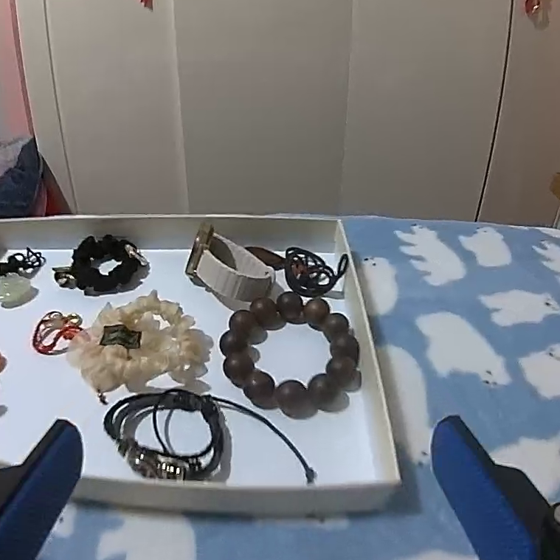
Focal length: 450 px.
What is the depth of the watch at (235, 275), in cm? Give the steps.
True size ≈ 6.5 cm
Edge pixels: (192, 246), (265, 295)
Size in the image = √((265 - 192)² + (295 - 246)²) = 88 px
Depth = focal length × true size / size in the image = 450 × 6.5 / 88 = 33.2 cm
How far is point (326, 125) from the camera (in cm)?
103.9
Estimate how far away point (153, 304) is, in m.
0.290
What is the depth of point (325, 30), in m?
0.897
